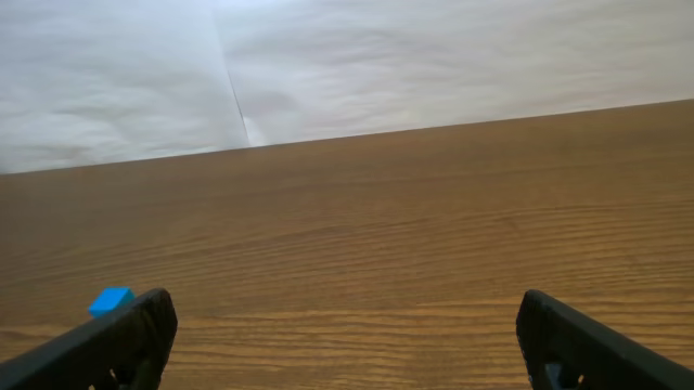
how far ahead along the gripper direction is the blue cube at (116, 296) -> The blue cube at (116, 296): 0.173 meters.
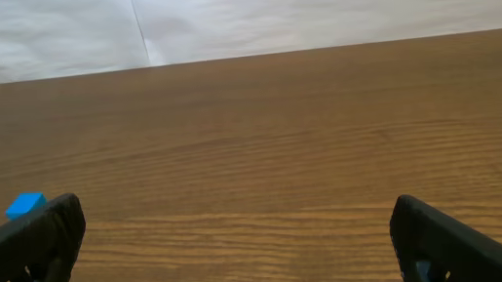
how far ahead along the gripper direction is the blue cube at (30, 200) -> The blue cube at (30, 200): 0.171 meters.
